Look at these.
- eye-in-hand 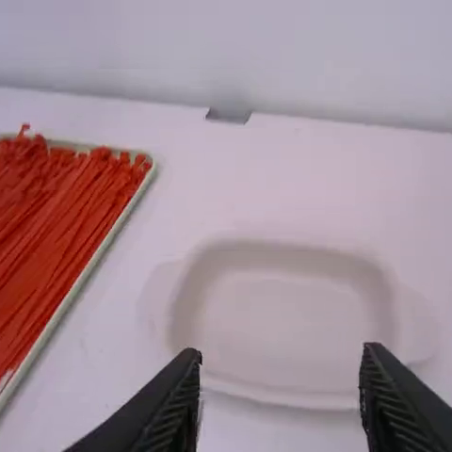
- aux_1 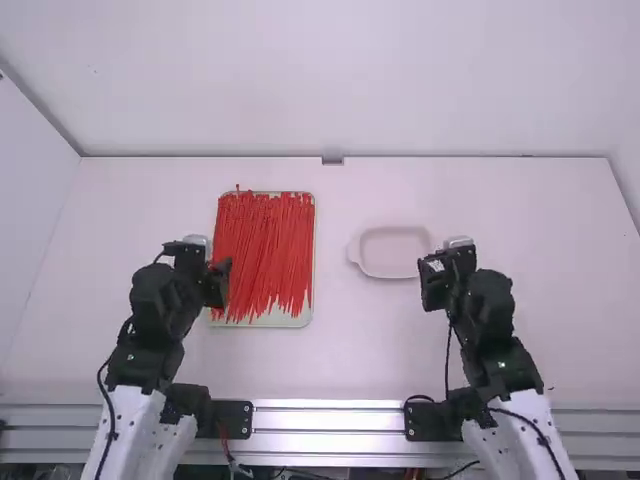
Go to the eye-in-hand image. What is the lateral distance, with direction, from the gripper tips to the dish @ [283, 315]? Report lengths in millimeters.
right 1 mm
